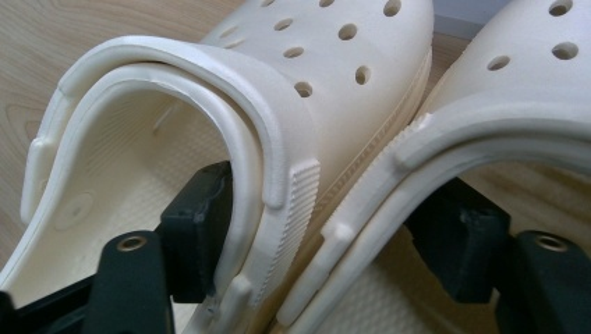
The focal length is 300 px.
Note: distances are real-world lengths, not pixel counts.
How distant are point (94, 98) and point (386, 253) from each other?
0.129m

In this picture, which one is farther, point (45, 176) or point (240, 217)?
point (45, 176)

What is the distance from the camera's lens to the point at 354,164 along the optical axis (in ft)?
0.295

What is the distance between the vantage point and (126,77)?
0.074 metres

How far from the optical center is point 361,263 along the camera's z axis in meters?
0.073

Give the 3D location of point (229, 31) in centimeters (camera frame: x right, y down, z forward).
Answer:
(-2.8, -5.8, 12.9)

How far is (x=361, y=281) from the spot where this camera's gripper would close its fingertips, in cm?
5.7

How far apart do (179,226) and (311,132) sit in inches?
1.34

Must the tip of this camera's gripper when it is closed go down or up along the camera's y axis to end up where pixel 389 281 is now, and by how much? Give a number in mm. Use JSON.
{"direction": "down", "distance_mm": 46}

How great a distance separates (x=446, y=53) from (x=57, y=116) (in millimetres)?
197

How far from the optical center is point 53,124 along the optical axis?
0.090 meters

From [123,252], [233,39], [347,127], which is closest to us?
[123,252]

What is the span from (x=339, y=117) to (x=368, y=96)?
1.8 centimetres

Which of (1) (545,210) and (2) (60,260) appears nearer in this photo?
(2) (60,260)

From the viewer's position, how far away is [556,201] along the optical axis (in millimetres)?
140

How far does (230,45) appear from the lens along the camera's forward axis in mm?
119

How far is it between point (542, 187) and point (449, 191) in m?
0.104

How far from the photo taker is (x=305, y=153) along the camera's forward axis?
6.8 cm

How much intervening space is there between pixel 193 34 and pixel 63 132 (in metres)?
0.161

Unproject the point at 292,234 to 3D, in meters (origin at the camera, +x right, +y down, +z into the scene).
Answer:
(-0.001, 0.015, 0.069)

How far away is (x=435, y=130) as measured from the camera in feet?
0.205

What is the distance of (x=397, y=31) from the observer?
11.5 centimetres

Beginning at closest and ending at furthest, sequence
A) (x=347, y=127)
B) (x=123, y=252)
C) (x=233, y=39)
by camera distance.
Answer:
1. (x=123, y=252)
2. (x=347, y=127)
3. (x=233, y=39)

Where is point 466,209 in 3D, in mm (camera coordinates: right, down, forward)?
(39, 10, 68)

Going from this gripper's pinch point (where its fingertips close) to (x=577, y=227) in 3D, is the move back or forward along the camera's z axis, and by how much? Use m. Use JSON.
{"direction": "forward", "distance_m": 0.022}

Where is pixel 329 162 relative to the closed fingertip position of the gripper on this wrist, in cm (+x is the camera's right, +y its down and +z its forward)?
(0.1, -0.8, -2.6)

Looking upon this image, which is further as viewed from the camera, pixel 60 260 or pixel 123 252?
pixel 60 260
